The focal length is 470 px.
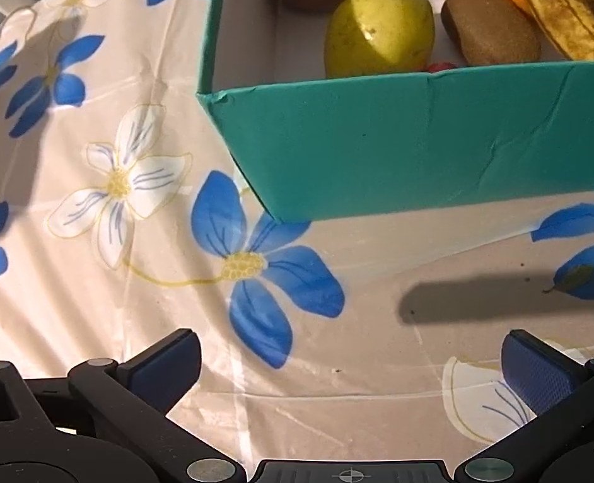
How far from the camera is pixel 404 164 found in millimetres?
190

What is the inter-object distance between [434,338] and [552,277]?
0.067 meters

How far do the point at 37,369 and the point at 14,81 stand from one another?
265 mm

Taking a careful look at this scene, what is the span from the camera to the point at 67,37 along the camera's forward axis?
357 millimetres

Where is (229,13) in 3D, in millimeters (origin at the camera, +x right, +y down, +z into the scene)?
(-32, -99, 189)

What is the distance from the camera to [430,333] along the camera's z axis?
0.214 m

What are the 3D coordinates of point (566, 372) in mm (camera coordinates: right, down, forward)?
(60, 30, 91)

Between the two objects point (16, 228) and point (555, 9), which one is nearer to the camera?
point (555, 9)

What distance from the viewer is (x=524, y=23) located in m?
0.220

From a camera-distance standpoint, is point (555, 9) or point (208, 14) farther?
point (555, 9)

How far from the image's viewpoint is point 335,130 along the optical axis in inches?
6.52

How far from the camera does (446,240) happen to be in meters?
0.227

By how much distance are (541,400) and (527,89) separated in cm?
10.1

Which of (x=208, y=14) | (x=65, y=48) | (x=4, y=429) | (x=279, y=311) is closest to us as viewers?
(x=4, y=429)

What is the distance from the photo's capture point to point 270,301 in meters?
0.236

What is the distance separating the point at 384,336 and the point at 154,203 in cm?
15.1

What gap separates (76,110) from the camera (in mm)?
317

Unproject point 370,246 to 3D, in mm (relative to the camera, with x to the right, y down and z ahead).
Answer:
(37, 3, 235)

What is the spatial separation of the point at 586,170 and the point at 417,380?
130mm

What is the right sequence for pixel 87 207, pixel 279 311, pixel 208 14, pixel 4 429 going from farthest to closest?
pixel 87 207, pixel 279 311, pixel 208 14, pixel 4 429

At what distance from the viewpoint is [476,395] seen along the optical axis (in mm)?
199

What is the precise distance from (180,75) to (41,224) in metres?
0.140

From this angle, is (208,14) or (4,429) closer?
(4,429)
